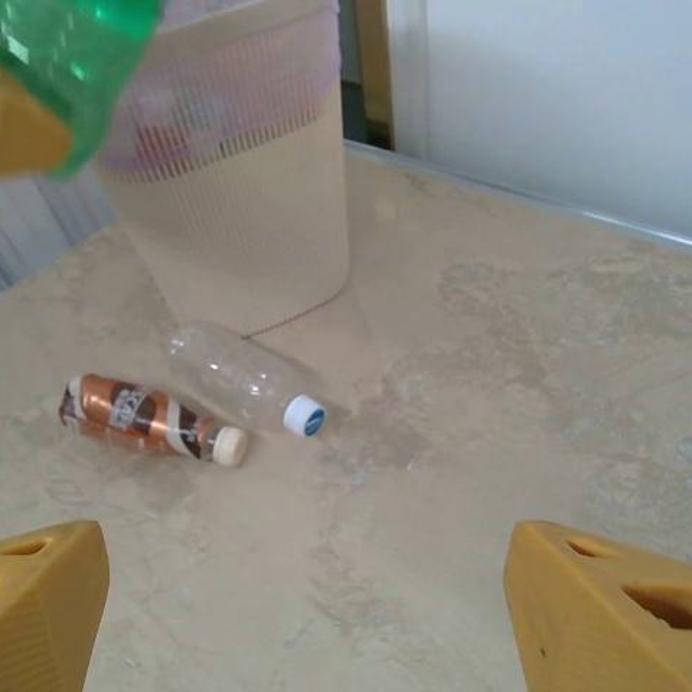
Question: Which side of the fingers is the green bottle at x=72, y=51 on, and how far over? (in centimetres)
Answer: 9.2 cm to the left

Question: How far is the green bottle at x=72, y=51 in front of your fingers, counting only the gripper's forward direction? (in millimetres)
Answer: ~178 mm

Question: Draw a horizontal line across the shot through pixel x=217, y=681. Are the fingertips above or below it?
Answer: above

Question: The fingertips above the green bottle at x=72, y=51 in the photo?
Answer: no

